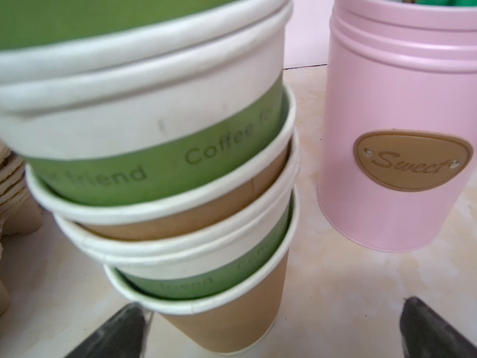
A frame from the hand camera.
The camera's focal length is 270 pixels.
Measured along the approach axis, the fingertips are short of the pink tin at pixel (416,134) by 6 cm.
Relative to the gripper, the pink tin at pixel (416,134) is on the right.
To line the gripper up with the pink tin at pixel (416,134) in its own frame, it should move 7 cm to the right and 4 cm up.
